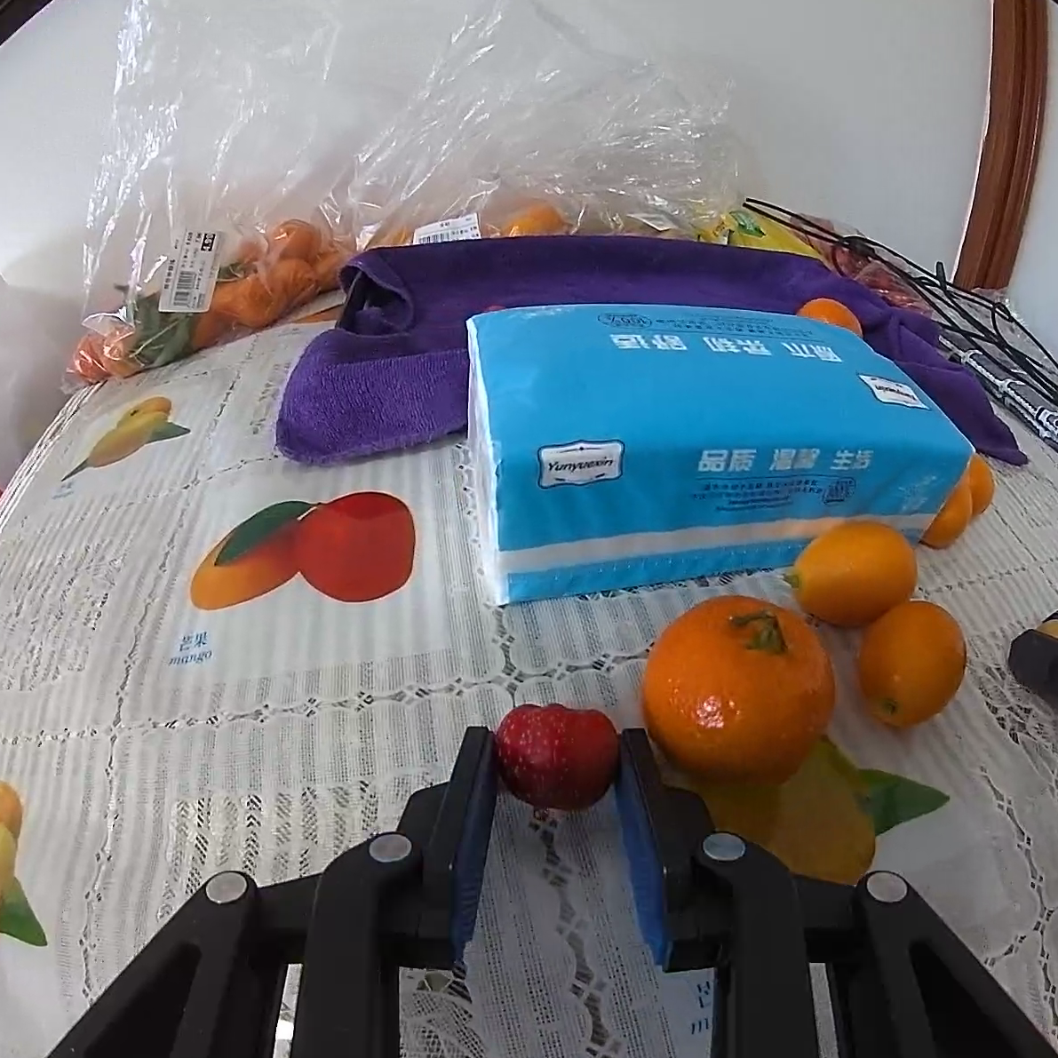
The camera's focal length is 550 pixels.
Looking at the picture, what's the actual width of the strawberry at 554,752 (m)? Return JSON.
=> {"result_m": 0.024}
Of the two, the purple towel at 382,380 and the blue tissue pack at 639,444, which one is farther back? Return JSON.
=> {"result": "purple towel"}
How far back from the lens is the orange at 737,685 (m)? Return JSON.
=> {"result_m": 0.102}
